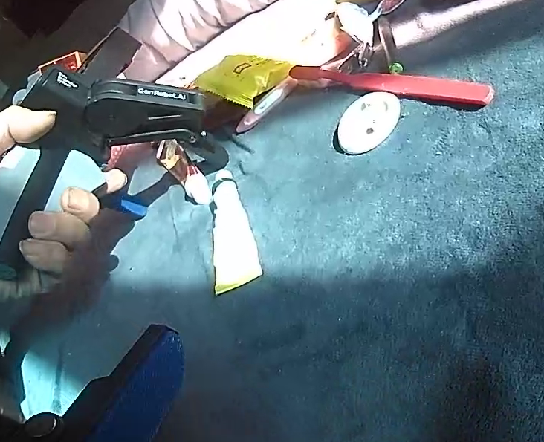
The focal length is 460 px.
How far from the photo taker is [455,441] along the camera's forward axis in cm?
14.8

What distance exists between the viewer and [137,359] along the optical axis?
102mm

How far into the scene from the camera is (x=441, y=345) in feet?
0.567

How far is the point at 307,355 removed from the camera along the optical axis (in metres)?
0.214

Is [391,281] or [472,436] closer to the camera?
[472,436]

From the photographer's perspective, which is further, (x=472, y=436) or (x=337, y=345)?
(x=337, y=345)

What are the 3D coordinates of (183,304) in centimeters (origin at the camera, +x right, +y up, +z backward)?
(-5.7, -5.2, -28.8)

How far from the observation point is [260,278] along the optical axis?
0.258m

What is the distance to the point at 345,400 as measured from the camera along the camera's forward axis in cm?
18.8

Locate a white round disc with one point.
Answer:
(368,125)

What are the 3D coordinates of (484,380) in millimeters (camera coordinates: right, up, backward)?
(77, -62, -153)

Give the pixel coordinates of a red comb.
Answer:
[409, 88]

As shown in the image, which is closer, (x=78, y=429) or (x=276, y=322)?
(x=78, y=429)

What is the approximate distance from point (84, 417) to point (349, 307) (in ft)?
0.495

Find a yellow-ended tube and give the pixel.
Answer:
[235,244]

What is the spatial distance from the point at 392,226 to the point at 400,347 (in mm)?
62

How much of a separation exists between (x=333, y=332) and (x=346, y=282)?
0.084 feet

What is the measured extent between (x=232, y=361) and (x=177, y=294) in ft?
0.239

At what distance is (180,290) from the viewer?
296 mm

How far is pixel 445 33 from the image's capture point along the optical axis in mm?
275
